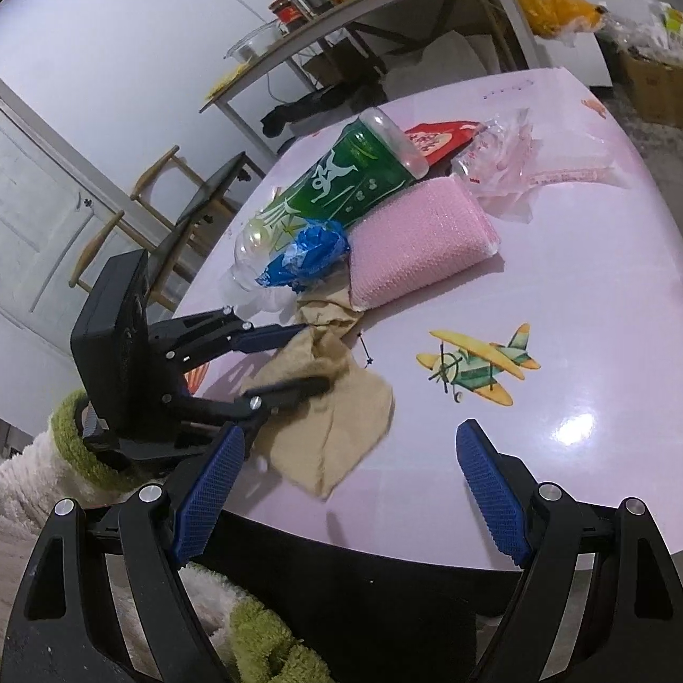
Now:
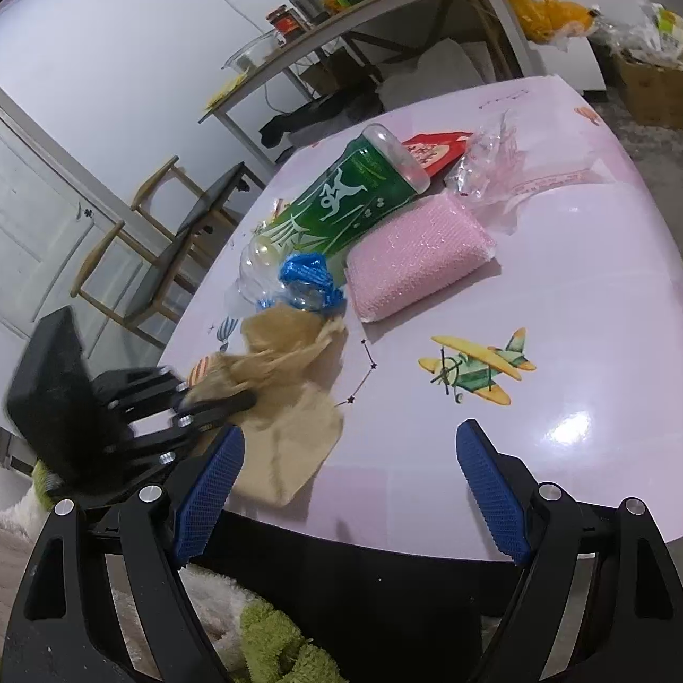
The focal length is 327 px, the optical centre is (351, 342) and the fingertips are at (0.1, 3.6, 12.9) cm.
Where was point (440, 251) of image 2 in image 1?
[440, 242]
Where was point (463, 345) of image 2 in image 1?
[463, 340]
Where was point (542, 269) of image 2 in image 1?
[548, 264]
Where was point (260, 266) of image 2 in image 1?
[254, 252]
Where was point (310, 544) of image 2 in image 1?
[305, 546]
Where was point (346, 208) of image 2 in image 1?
[337, 190]
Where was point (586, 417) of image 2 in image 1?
[590, 419]
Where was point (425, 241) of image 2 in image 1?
[424, 230]
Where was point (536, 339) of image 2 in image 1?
[539, 336]
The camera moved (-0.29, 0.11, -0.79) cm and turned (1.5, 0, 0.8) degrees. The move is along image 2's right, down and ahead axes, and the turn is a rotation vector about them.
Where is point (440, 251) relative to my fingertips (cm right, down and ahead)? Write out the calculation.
Match in image 1: (440, 242)
Lens distortion: small
Corrected for the turn = (440, 242) rotated by (-1.5, 0, -0.8) degrees = (438, 250)
Shift in x = 438 - 440 = -2 px, too small to triangulate
Depth ≈ 20.0 cm
Right of the camera ≈ 5.7 cm
Down from the camera ≈ -5.9 cm
Offset = (right, down, depth) - fingertips = (5.7, -5.9, 20.0) - (0.1, 3.6, 12.9) = (5.6, -9.5, 7.1) cm
Is that point where the fingertips would close? no
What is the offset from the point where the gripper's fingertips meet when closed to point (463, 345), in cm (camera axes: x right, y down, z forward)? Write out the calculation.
Match in image 1: (463, 340)
Lens distortion: small
Corrected for the turn = (463, 340) rotated by (-1.5, 0, -0.8) degrees = (463, 347)
Shift in y = 347 - 345 = 2 px, too small to triangulate
Depth ≈ 17.2 cm
Right of the camera ≈ 6.1 cm
Down from the camera ≈ 0.2 cm
Offset = (right, down, depth) - fingertips = (6.1, 0.2, 17.2) - (0.1, 3.6, 12.9) = (6.0, -3.4, 4.3) cm
Is that point where the fingertips would close? no
